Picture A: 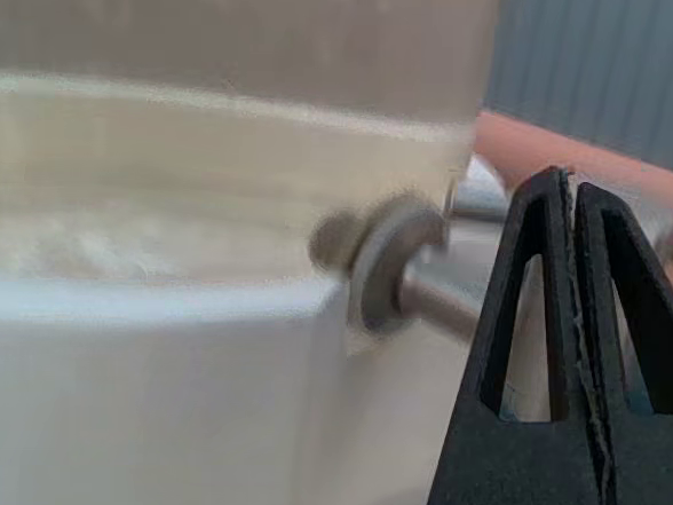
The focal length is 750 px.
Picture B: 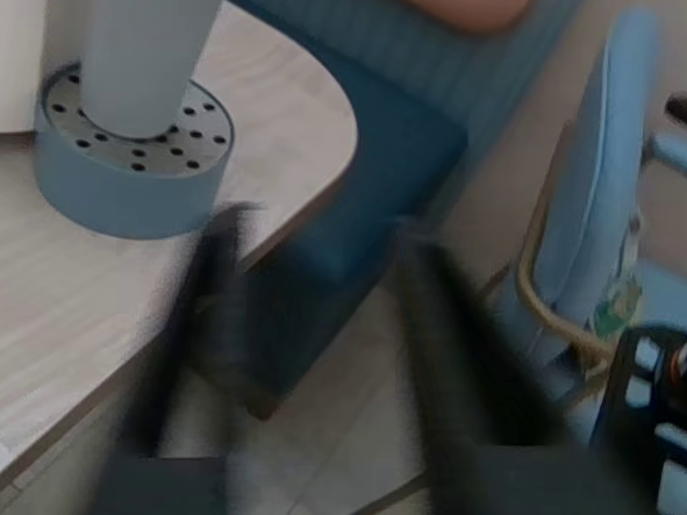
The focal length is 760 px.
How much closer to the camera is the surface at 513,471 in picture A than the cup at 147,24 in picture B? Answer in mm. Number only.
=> 317
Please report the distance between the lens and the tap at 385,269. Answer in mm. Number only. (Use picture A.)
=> 184
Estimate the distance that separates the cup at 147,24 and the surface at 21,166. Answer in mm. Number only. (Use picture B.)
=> 149
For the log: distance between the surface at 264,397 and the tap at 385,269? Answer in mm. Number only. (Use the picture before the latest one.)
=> 40
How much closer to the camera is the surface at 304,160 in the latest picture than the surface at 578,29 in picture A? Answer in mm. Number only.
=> 492
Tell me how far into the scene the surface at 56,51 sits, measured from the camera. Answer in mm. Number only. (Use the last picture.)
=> 448
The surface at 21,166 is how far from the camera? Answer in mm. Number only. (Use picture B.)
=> 475
